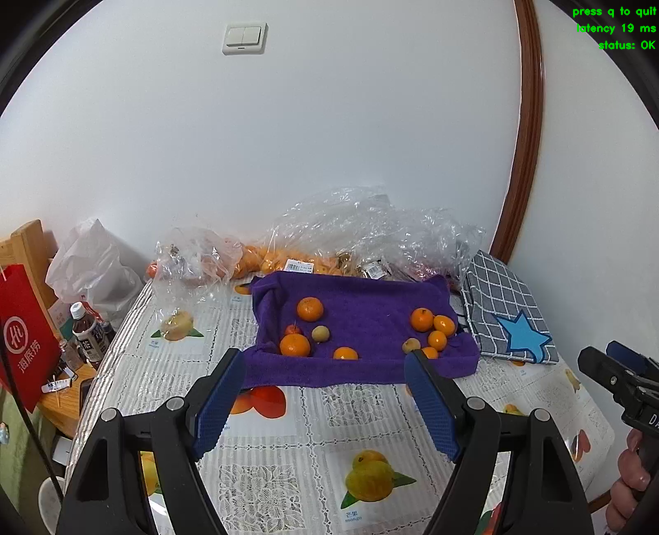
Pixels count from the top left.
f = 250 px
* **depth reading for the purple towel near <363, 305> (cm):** 46.6
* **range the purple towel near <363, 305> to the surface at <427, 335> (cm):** 13.2
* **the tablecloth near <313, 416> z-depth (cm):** 27.1
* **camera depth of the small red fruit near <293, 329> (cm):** 36.3
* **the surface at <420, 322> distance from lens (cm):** 40.5
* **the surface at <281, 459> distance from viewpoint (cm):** 21.7
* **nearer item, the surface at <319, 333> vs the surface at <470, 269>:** surface at <319, 333>
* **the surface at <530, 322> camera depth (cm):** 43.6
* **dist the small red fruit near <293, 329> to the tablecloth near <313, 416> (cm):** 13.3
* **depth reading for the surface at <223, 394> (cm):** 8.4
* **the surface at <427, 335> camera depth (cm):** 40.7
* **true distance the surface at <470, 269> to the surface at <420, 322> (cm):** 22.9
